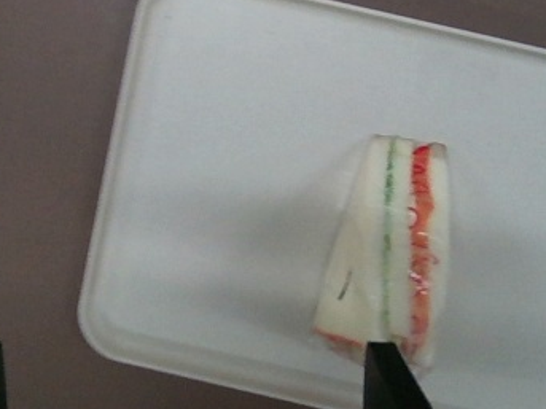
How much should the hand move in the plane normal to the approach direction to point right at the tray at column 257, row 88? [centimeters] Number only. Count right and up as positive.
[+3, +5]
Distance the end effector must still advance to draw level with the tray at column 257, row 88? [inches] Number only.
10
